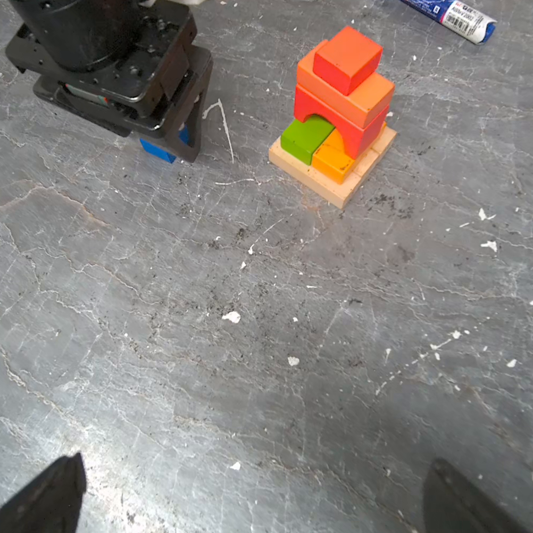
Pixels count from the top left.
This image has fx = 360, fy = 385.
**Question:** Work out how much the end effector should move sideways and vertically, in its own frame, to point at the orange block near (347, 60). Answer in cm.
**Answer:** right: 6.2, up: 9.6

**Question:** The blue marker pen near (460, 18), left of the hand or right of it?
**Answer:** right

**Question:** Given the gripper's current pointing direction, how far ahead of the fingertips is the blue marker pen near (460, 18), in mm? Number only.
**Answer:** 327

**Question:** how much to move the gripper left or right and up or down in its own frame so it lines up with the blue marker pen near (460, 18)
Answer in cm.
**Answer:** right: 19.7, up: 13.2

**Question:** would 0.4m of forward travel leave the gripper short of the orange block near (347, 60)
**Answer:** No

